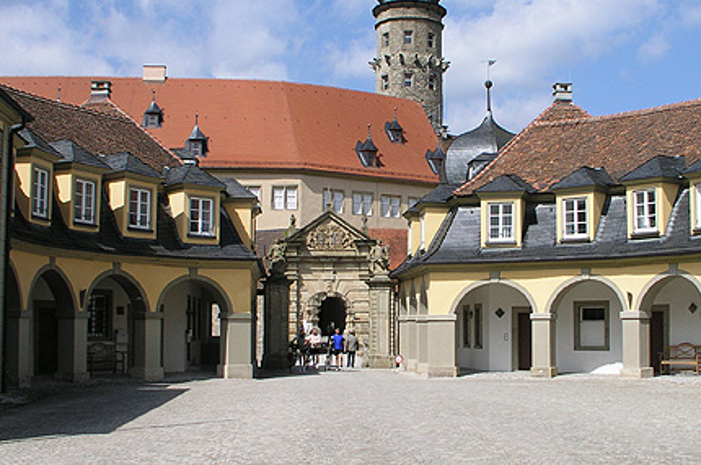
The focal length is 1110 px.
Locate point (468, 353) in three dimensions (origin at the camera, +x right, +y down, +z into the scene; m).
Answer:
(3.84, 3.92, 36.11)

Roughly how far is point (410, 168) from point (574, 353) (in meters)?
33.8

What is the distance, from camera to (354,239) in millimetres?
44477

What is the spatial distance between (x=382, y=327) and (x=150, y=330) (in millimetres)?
13162

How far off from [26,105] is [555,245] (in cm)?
1538

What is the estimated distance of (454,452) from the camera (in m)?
13.1

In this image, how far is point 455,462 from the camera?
12.2 m

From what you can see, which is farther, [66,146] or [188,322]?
[188,322]

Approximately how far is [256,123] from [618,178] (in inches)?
1326

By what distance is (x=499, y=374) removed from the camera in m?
32.6

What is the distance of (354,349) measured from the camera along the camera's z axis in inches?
1605

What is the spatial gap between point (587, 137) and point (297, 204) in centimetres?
2773

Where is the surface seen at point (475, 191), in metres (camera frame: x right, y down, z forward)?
(3.70, -1.21, 32.92)

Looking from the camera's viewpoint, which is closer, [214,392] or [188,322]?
[214,392]

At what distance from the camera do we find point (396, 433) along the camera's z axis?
15442mm

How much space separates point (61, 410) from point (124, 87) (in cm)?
4622

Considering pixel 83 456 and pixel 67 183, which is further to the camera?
pixel 67 183

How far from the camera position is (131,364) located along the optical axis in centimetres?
3108

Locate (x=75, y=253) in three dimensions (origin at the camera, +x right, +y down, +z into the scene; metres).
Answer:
(-6.69, 0.51, 27.46)

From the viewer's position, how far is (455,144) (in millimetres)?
42580

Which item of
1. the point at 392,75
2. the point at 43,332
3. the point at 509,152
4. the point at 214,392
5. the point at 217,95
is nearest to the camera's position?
the point at 214,392

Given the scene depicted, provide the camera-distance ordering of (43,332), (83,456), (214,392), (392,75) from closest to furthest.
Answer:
1. (83,456)
2. (214,392)
3. (43,332)
4. (392,75)

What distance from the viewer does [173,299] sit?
33089 millimetres
